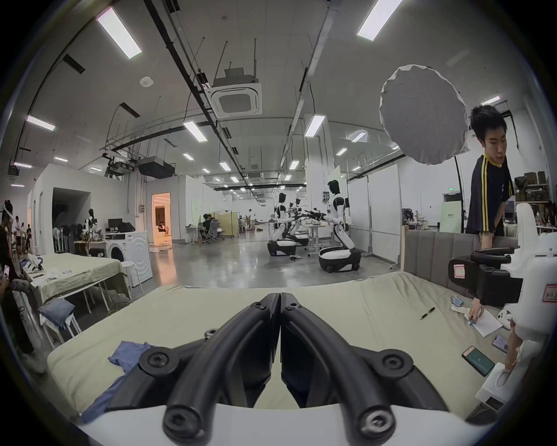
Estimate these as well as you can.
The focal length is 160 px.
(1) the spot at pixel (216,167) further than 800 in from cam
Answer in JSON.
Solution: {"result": false}
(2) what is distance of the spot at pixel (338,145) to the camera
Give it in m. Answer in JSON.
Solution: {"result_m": 7.738}
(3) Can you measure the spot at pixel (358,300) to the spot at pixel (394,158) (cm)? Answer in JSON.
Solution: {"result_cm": 923.6}
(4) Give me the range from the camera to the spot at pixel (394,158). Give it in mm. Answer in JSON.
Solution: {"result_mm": 6920}
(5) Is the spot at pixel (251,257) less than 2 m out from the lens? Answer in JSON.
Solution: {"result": false}
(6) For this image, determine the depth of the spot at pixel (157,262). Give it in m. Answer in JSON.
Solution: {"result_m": 3.413}
